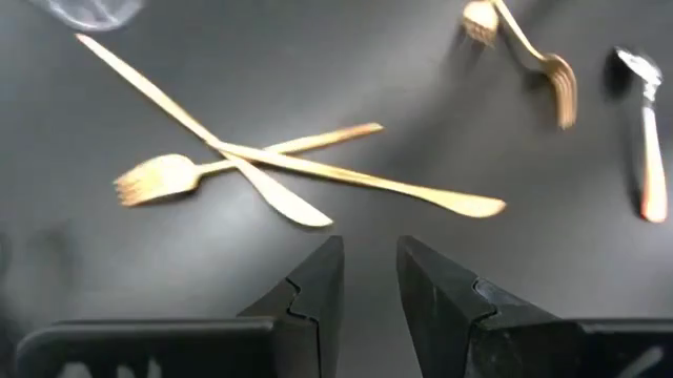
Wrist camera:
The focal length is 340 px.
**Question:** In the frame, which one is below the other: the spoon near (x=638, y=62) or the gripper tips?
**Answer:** the gripper tips

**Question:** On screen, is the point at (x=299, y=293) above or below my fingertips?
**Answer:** below

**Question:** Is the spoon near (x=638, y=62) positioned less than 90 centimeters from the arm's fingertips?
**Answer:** yep

